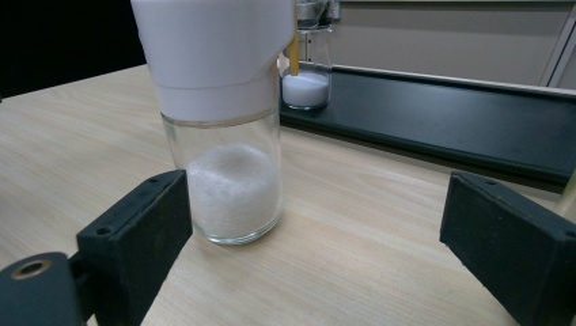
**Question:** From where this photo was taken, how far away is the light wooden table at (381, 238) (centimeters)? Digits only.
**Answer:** 17.7

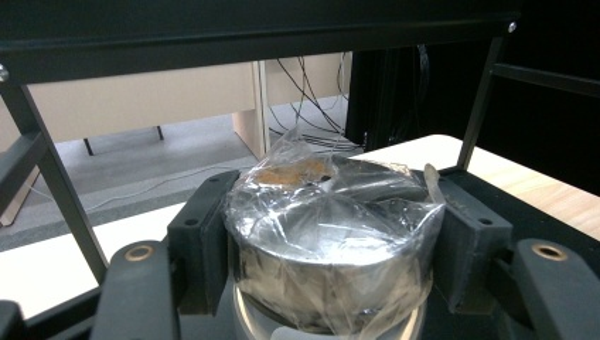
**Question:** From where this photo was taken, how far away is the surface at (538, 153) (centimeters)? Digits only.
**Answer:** 96.4

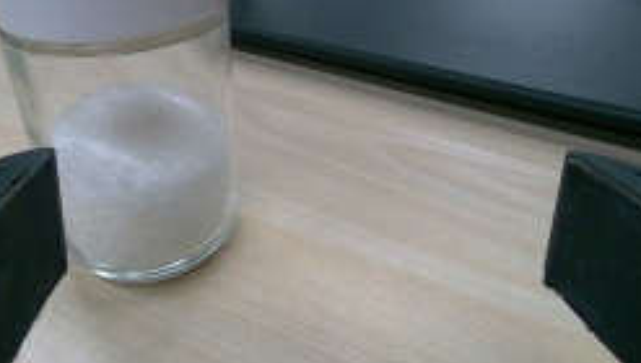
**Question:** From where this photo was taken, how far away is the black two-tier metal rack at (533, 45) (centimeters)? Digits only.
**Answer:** 30.0

